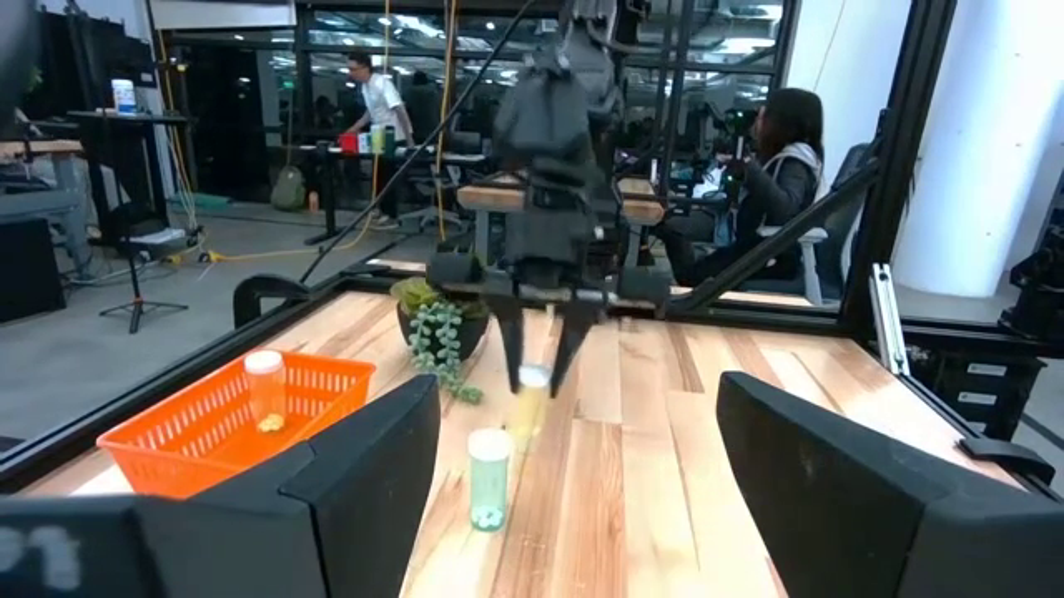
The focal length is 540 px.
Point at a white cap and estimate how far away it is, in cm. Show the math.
Position in the image: (489, 441)
Edge pixels: (469, 445), (512, 445)
Size in pixels = 512 − 469 = 43 px
Real size ≈ 2.7 cm
Distance from the camera = focal length × real size / size in pixels = 540 × 2.7 / 43 = 33.9 cm
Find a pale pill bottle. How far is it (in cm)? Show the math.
Position in the image: (263, 362)
Edge pixels: (265, 351), (265, 431)
Size in pixels = 431 − 351 = 80 px
Real size ≈ 6.7 cm
Distance from the camera = focal length × real size / size in pixels = 540 × 6.7 / 80 = 45.2 cm
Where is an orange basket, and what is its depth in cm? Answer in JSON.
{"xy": [193, 441], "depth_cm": 38.1}
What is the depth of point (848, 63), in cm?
327.8
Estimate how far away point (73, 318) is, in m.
2.594
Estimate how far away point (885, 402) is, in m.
0.559
